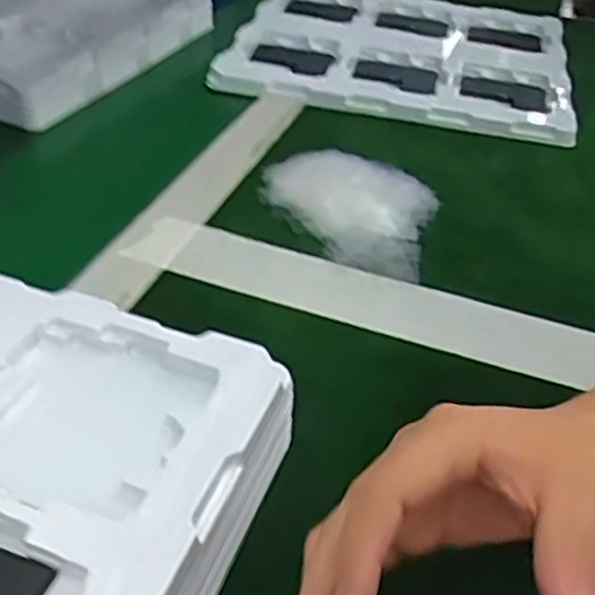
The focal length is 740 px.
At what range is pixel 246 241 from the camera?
484 millimetres

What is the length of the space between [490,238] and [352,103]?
7.86 inches

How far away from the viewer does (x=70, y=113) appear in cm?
60.8

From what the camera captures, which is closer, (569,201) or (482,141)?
(569,201)

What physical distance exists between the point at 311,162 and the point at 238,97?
0.464 feet

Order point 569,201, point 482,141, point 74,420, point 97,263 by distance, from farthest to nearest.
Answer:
point 482,141 → point 569,201 → point 97,263 → point 74,420

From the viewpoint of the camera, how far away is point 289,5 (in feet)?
2.593

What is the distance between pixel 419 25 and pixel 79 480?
0.644 meters

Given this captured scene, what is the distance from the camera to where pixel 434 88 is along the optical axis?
2.160 feet

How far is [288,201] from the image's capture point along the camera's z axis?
51.6cm

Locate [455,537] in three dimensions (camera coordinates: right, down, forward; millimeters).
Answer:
(61, 93, 285)

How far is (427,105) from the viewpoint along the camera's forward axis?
0.623 meters

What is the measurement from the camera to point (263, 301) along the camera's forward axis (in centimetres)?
44.1

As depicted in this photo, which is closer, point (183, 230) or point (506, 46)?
point (183, 230)

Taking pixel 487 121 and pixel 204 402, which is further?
pixel 487 121

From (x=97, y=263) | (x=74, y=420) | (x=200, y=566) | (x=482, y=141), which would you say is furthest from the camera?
(x=482, y=141)

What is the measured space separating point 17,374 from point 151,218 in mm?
195

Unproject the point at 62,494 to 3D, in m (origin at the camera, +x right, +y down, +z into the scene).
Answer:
(-0.087, 0.073, 0.273)

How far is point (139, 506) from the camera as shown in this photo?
0.891 ft

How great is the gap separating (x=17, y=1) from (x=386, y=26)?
14.30 inches

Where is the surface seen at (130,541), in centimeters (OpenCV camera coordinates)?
(-5.8, 8.5, 25.8)

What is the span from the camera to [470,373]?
40.8cm
